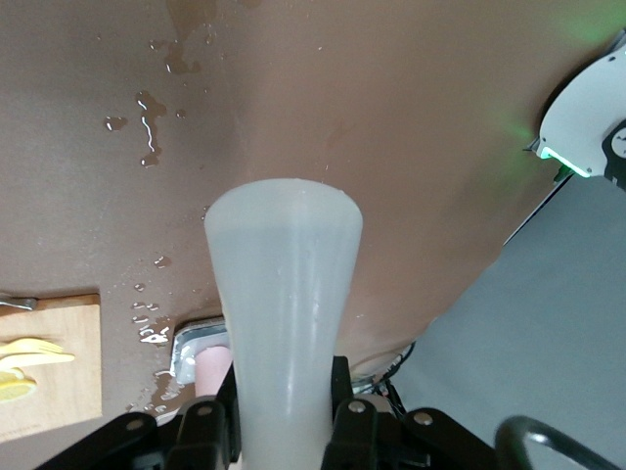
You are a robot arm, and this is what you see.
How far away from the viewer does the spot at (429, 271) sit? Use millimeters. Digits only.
811
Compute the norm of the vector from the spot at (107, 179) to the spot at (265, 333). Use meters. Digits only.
0.303
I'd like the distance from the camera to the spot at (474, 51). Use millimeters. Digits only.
420
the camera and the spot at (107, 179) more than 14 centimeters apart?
yes
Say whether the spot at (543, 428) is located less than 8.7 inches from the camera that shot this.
yes
